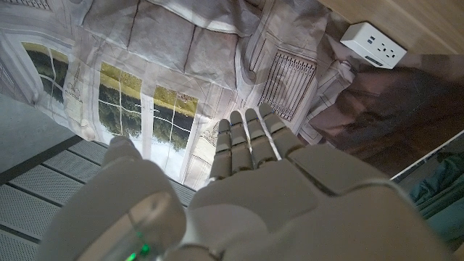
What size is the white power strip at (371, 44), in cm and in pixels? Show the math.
Actual size ≈ 15.2 cm
Opposite edges: (348, 28), (396, 63)
Size in the image = √((396 − 348)² + (63 − 28)²) = 59 px
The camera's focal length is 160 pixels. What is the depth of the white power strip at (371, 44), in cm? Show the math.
Distance from the camera = focal length × actual size ÷ size in the image = 160 × 15.2 ÷ 59 = 41.2 cm
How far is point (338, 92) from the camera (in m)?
0.530
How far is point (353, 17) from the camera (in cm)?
42.3
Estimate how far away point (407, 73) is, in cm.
48.6
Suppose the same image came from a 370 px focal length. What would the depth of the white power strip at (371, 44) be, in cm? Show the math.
Distance from the camera = focal length × actual size ÷ size in the image = 370 × 15.2 ÷ 59 = 95.3 cm
